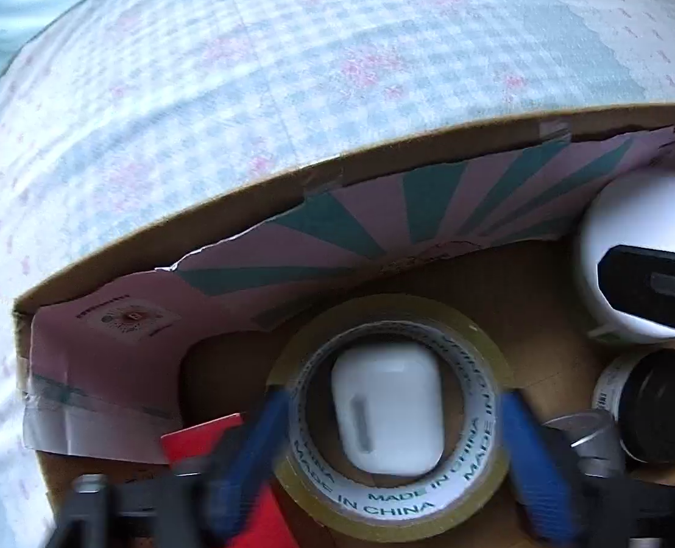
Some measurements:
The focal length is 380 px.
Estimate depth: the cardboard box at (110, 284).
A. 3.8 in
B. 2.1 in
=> A. 3.8 in
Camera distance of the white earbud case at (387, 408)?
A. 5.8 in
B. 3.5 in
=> A. 5.8 in
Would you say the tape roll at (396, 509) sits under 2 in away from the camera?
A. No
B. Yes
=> A. No
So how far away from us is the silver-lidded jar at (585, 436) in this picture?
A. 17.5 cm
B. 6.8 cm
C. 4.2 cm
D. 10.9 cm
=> D. 10.9 cm
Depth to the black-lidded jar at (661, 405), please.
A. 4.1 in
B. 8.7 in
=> A. 4.1 in
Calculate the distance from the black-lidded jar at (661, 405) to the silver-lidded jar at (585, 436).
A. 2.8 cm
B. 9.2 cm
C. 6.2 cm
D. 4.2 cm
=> D. 4.2 cm
